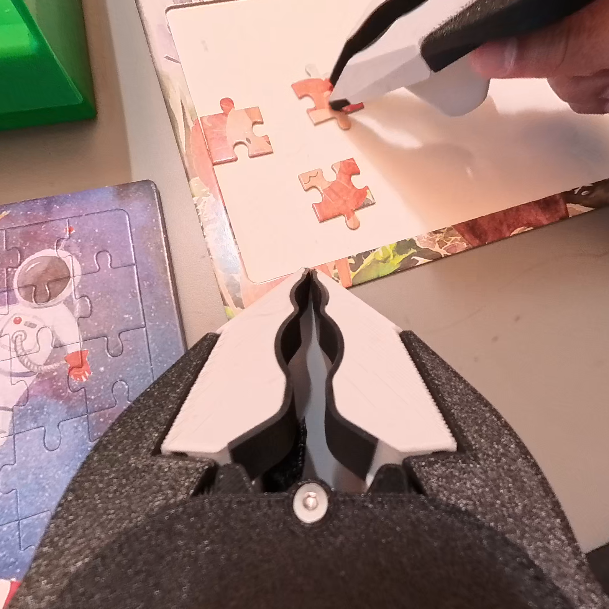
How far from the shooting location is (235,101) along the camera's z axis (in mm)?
180

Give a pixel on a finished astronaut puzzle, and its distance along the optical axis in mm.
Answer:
(47,333), 140 mm

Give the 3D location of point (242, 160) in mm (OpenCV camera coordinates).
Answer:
(-34, -79, 171)

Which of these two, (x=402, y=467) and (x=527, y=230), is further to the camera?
(x=527, y=230)

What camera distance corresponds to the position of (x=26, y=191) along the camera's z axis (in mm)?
160

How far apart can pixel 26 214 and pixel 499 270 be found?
241mm

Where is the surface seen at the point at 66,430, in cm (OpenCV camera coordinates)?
(-9.7, 5.2, 13.1)

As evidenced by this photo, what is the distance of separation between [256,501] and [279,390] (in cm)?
2.7

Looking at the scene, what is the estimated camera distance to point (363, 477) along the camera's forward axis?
0.075 m

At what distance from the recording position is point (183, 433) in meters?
0.067

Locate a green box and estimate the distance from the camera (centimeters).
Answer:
(7, 35), 12.0 centimeters

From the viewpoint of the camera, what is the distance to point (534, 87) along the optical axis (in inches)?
7.66

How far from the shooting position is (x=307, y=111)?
0.594 ft

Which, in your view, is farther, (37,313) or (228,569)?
(37,313)

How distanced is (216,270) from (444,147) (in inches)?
5.89

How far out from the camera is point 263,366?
84 mm

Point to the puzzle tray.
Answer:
[505,225]

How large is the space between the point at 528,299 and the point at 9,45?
0.825 feet

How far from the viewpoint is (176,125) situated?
0.571 ft
